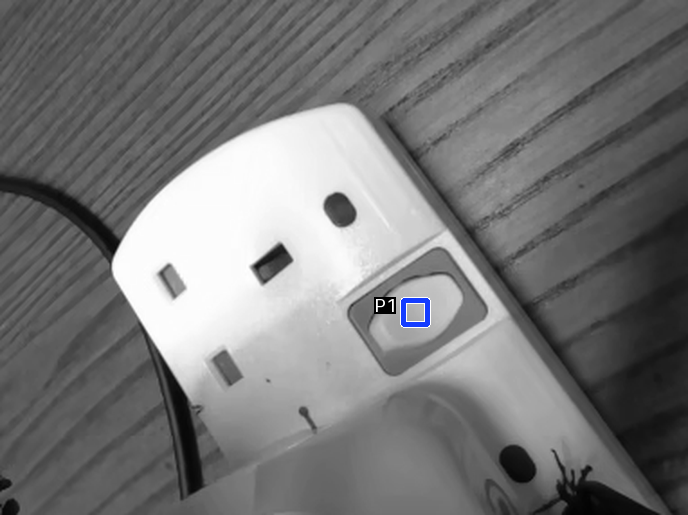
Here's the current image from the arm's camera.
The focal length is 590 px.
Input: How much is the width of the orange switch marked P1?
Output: 0.6 inches
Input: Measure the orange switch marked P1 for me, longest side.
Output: 0.8 inches
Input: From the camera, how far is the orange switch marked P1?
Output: 4.1 inches
